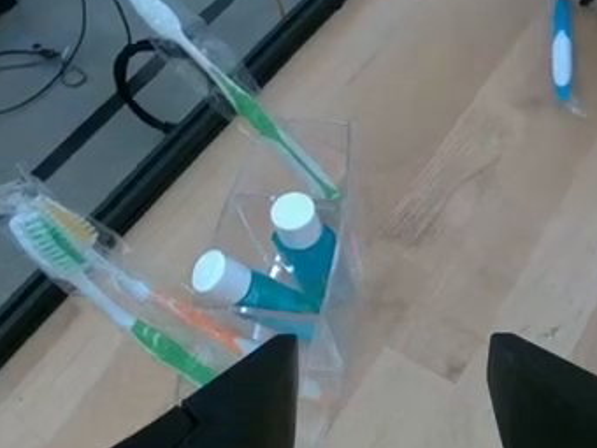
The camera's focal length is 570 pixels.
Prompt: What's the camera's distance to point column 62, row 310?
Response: 15.6 in.

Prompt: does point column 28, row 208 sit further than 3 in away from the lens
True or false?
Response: True.

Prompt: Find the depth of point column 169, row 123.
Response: 65.8 in.

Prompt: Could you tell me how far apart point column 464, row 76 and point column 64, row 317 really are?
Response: 13.4 in.

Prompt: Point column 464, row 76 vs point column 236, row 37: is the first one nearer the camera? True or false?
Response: True.

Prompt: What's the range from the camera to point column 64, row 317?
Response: 15.5 in.

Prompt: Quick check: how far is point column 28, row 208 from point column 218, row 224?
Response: 8.5 in.

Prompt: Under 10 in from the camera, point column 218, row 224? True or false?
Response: False.

